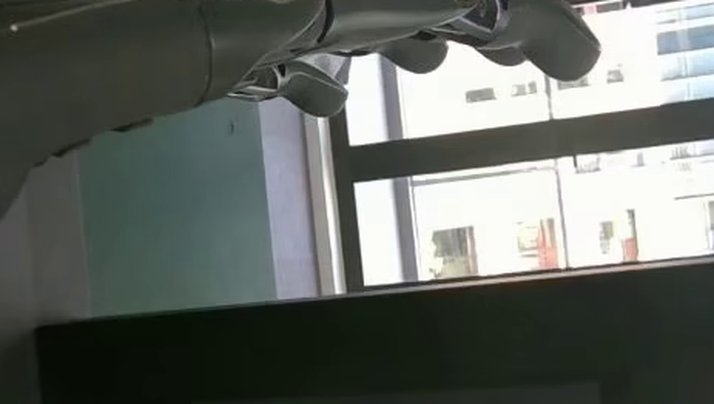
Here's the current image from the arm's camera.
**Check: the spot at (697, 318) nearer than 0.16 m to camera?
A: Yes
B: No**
B

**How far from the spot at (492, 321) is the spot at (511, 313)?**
0.009 m

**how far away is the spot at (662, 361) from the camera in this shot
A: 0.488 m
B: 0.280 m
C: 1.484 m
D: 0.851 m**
B

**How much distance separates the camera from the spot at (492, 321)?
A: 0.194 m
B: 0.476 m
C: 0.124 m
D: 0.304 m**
D

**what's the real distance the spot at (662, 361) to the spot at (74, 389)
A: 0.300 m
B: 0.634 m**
A

